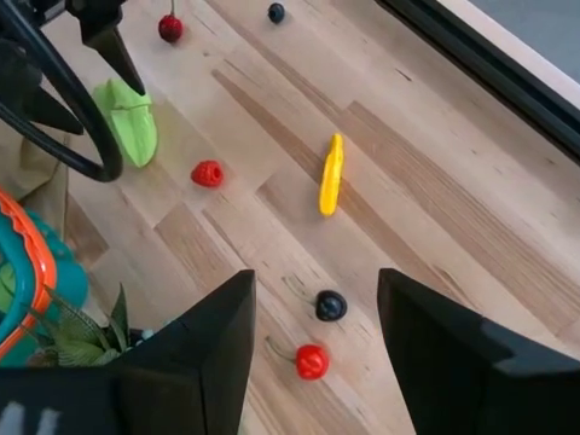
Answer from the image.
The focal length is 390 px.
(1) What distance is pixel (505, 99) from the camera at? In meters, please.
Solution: ~0.293 meters
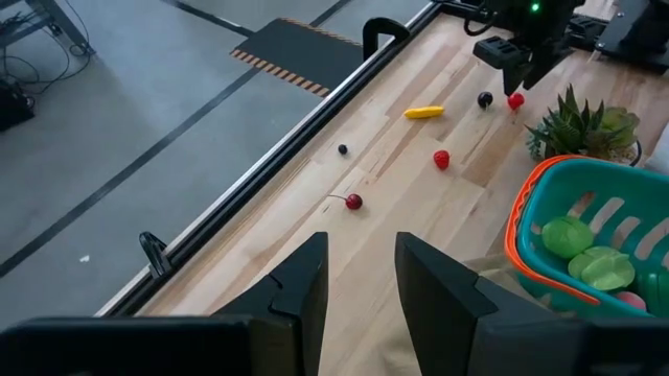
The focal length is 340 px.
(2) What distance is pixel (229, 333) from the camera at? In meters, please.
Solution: ~0.035 meters
